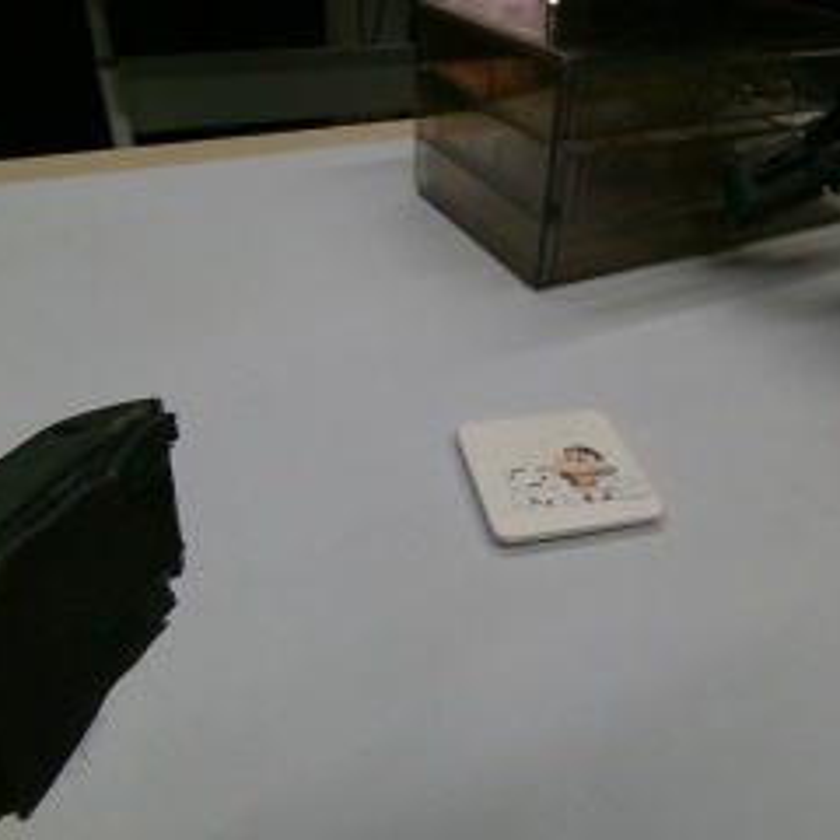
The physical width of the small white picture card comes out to 6 centimeters.
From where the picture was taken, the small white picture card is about 25 centimeters away.
